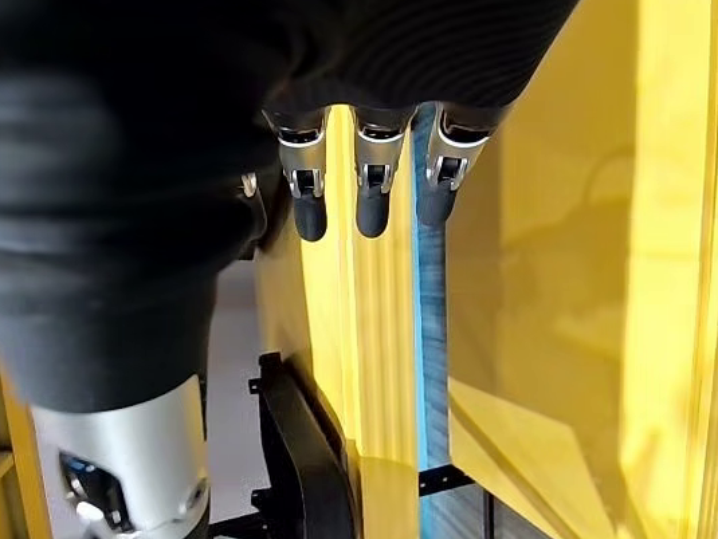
Can you tell how far the surface at (475, 376) is from the camera? A rough figure will do. Don't use digits. -> six hundred thirty-nine millimetres
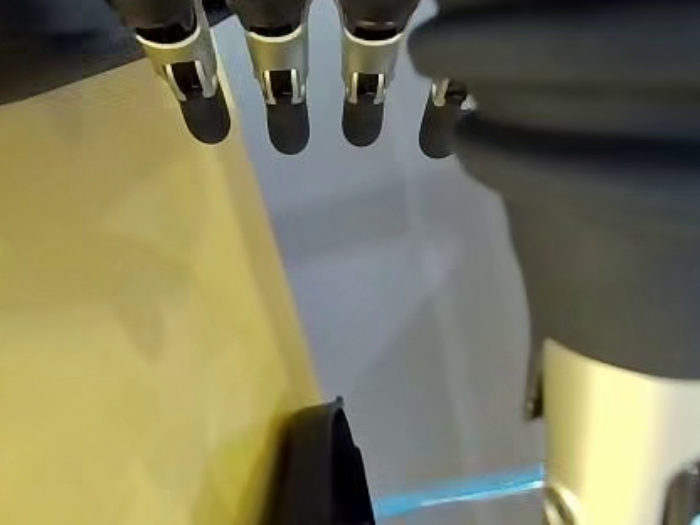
Can you tell how far the surface at (530, 135) is from the camera? A rough figure will do. Don't use digits. -> sixty millimetres
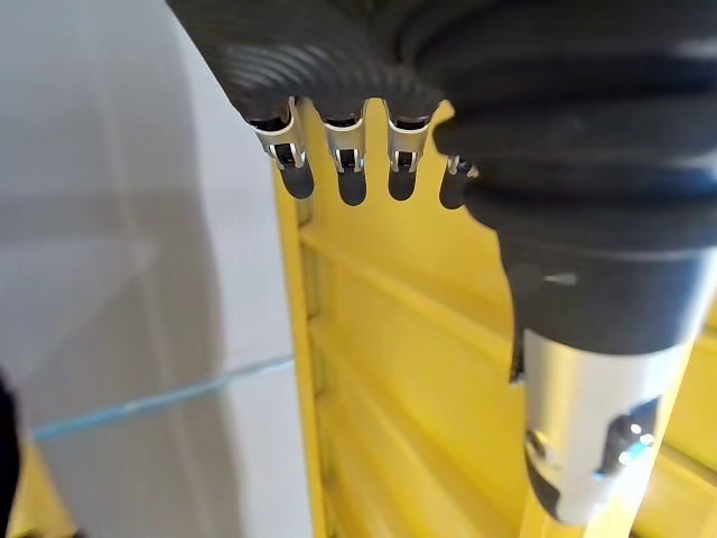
Can you tell how far the surface at (621, 284) is from the camera? A rough figure will do. Don't use digits. -> fifty-six millimetres
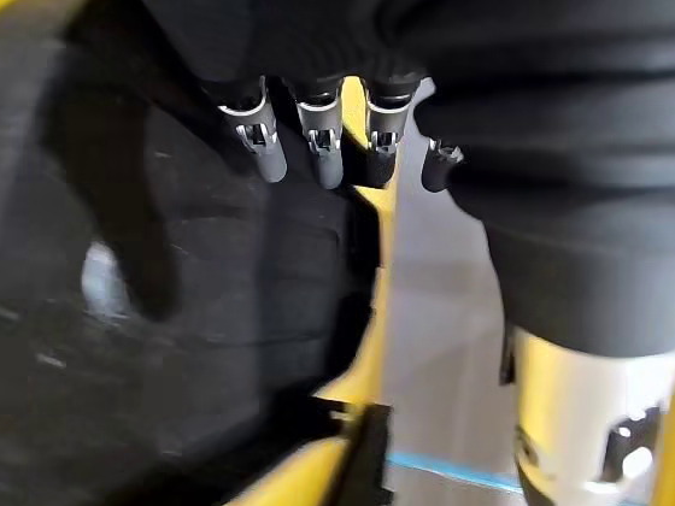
Can you tell how far the surface at (10, 46) is from the camera? A rough figure will do. Don't use digits. -> one hundred two millimetres
